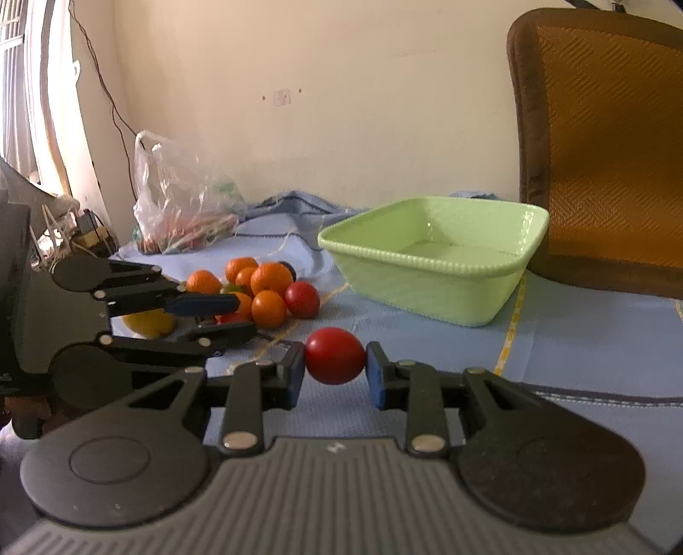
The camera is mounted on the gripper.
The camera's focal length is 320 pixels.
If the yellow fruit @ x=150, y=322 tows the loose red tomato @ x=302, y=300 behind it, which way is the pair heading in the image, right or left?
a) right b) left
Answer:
b
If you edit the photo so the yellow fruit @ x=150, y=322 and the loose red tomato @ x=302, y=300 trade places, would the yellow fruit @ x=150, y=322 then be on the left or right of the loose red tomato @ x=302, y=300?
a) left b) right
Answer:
b
